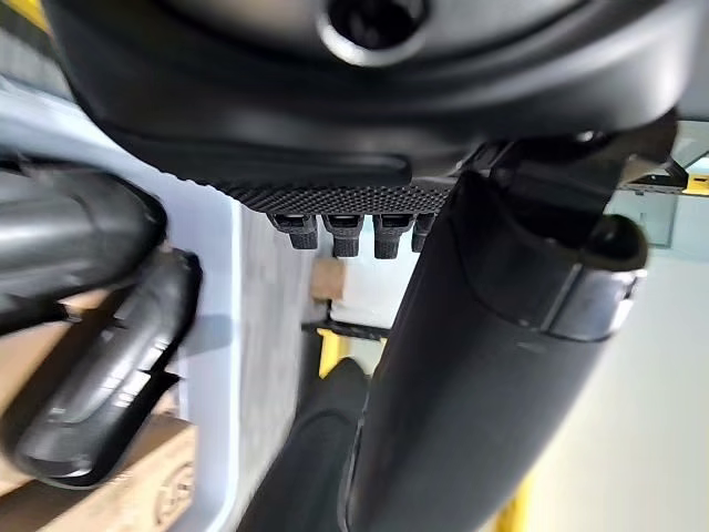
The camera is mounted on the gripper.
**I wonder if the spot at [182, 497] is further away from the camera than the spot at [388, 44]. (Y/N)**
Y

**Which is the more faraway one, the spot at [58, 218] or the spot at [419, 181]?**
The spot at [58, 218]

**From the camera, how far is the spot at [345, 52]?**
4.0 cm

**What is the true 3D distance from the spot at [535, 347] to the spot at [345, 52]?**
5.1 cm

**What's the length of the vector from the spot at [182, 497] to the spot at [419, 181]?**
57.7 cm

**How far back from the lens is the spot at [535, 347]?**
5.6 cm

